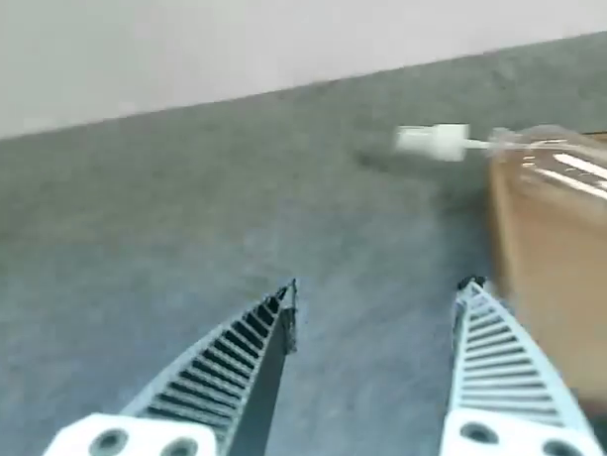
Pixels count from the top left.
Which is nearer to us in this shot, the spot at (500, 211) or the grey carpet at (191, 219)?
the spot at (500, 211)
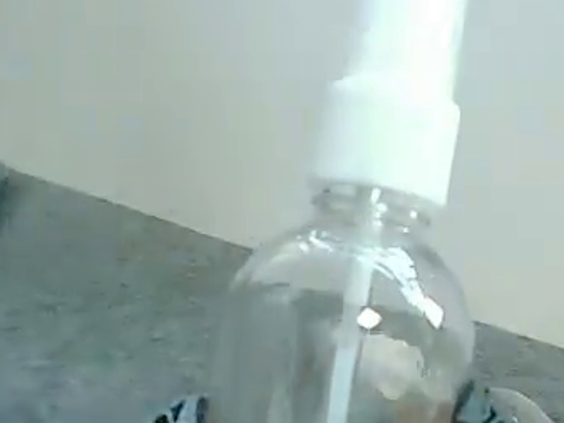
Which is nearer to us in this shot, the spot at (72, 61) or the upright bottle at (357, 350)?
the upright bottle at (357, 350)
